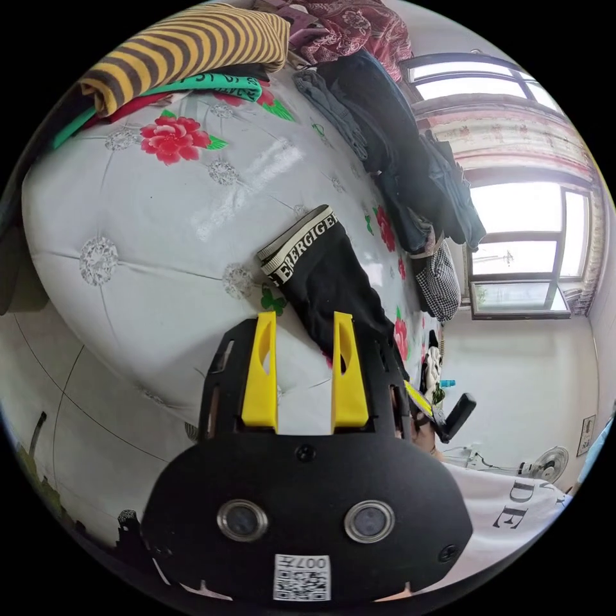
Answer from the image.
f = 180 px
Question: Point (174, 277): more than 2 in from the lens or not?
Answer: yes

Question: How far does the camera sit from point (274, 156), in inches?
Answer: 6.9 in

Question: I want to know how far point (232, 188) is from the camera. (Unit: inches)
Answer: 5.5 in

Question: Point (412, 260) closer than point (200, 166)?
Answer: no

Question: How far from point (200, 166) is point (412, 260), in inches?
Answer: 29.1 in

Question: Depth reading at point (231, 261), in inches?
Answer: 5.5 in

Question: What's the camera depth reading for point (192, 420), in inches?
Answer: 4.6 in

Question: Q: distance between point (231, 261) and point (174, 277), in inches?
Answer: 1.9 in

